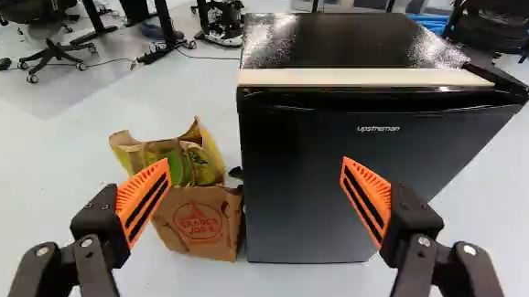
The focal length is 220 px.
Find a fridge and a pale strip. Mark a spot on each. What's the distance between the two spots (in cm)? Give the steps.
Fridge: pixel (331, 131), depth: about 35.9 cm
Pale strip: pixel (363, 78), depth: about 34.9 cm
Offset across the image: about 9.9 cm
Depth offset = 35.9 - 34.9 = 1.0 cm
Straight-line distance = sqrt(offset across the image^2 + depth offset^2) = sqrt(9.9^2 + 1.0^2) = 10.0 cm
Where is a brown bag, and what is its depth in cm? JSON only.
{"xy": [197, 226], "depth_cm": 76.7}
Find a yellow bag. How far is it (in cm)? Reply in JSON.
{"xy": [130, 150], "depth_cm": 92.1}
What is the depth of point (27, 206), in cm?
96.6
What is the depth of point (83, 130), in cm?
135.3
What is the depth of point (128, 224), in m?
0.124
